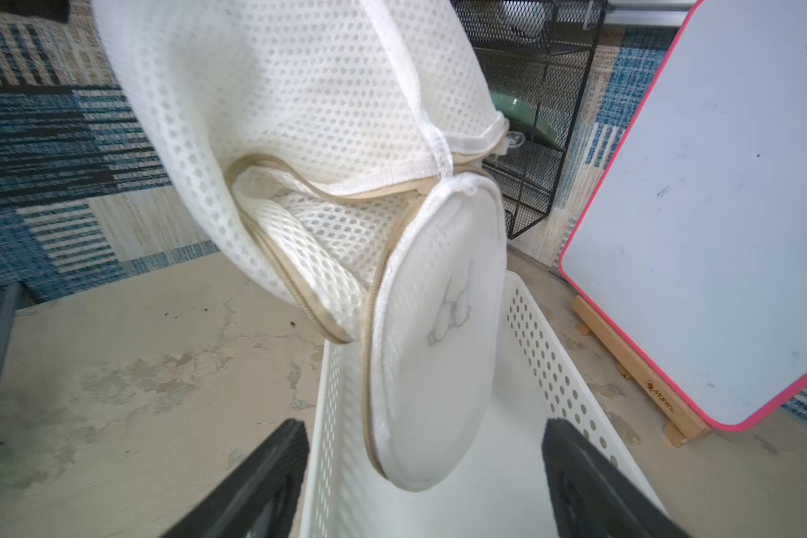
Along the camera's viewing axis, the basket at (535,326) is 376 mm out.
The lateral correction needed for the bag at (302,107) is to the left.
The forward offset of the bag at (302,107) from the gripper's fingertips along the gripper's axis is 90 mm.
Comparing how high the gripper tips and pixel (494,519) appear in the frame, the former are higher.
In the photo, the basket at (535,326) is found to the right of the gripper.
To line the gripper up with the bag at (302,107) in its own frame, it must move 87 mm up.
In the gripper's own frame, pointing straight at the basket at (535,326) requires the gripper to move down.
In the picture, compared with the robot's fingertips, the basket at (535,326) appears higher.
